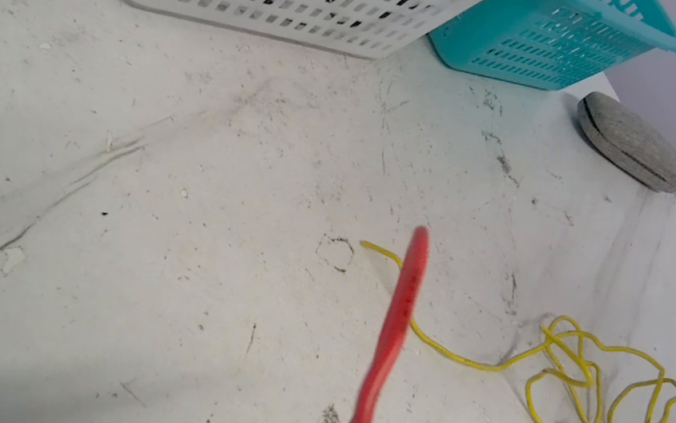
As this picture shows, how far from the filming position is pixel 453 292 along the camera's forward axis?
0.322 m

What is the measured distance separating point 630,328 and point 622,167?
0.205m

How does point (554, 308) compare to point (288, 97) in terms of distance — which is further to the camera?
point (554, 308)

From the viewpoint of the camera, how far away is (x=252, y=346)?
22.1 centimetres

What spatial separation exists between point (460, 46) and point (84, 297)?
0.345m

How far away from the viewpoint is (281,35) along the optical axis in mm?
327

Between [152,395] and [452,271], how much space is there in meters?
0.199

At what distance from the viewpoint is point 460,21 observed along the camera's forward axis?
1.414 ft

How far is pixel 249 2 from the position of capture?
0.934ft

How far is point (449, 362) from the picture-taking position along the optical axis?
29.0 centimetres

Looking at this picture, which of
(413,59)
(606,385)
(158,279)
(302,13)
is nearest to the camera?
(158,279)

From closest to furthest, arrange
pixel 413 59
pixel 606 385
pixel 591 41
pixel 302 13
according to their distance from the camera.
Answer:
pixel 302 13 → pixel 606 385 → pixel 413 59 → pixel 591 41

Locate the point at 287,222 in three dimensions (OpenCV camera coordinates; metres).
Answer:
(-0.026, 0.006, 0.268)

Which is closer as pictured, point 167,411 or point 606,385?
point 167,411

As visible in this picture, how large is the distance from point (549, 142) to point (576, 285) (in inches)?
5.81

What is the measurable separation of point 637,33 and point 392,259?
0.944 feet

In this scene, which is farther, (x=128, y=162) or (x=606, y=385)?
(x=606, y=385)

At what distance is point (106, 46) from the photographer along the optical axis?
0.251 m

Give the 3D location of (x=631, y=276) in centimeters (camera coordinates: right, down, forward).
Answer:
(25.0, 5.4, 48.4)

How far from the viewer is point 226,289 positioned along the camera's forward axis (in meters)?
0.226

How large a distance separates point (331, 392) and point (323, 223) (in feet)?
0.274

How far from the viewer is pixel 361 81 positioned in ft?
1.221

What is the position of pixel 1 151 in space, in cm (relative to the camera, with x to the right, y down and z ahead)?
(-12.7, -2.1, 19.7)
